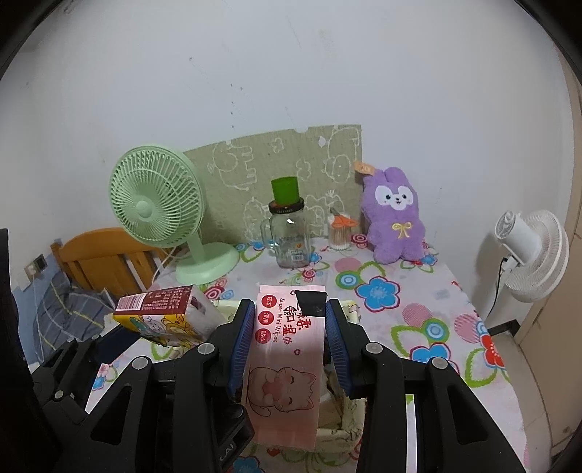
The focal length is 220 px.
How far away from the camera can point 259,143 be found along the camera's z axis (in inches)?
19.25

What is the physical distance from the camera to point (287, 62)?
1.241 feet

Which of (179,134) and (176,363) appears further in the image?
(179,134)

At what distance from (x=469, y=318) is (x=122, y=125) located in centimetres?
96.0

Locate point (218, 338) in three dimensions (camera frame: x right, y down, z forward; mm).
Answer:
(-29, 36, 83)

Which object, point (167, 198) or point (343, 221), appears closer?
point (167, 198)

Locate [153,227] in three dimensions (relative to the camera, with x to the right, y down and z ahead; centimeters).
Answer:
(-25.4, -4.0, 36.4)

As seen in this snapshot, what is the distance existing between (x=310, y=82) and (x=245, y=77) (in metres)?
0.151

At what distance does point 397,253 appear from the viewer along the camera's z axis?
42.6 centimetres

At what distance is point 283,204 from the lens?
0.423 meters

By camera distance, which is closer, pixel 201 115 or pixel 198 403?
pixel 198 403

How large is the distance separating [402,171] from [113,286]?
1.140 meters

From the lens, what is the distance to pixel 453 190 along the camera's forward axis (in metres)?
0.484

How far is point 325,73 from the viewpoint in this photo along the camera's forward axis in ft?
1.269

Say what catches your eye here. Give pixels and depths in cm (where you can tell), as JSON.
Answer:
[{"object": "pink wet wipes pack", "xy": [287, 360], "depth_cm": 9.7}, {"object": "white floor fan", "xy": [529, 251]}, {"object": "purple plush rabbit", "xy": [395, 215], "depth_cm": 42.1}]

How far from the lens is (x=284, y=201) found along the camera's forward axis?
0.420 metres

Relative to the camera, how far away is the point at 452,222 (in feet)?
1.742

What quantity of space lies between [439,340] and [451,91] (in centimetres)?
57.8
